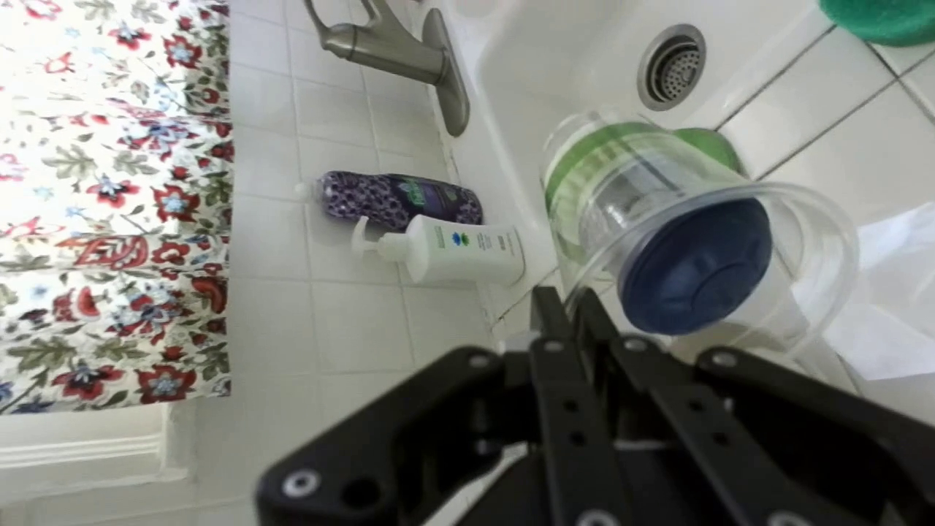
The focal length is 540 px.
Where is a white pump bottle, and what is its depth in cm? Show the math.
Position in the image: (468, 248)
Opposite edges: (352, 247), (523, 252)
Span in pixels = √((523 - 352)² + (252 - 247)²) = 171 px
Actual span ≈ 20.5 cm
Depth = focal length × actual span / span in pixels = 540 × 20.5 / 171 = 64.7 cm
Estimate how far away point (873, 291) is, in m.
0.30
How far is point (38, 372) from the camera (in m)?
0.40
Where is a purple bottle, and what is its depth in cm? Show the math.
Position in the image: (398, 199)
Opposite edges: (319, 197), (482, 208)
Span in pixels = √((482 - 319)² + (208 - 197)²) = 163 px
Actual span ≈ 22.1 cm
Depth = focal length × actual span / span in pixels = 540 × 22.1 / 163 = 73.2 cm
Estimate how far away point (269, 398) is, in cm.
52.3
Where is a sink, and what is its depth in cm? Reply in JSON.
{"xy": [522, 80], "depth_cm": 82.6}
